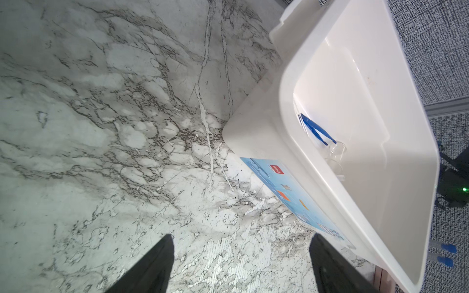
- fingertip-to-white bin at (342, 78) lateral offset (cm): 17.6 right
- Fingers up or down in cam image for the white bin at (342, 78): up
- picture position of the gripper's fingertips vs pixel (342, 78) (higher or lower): lower
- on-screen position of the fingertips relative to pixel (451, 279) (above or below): above
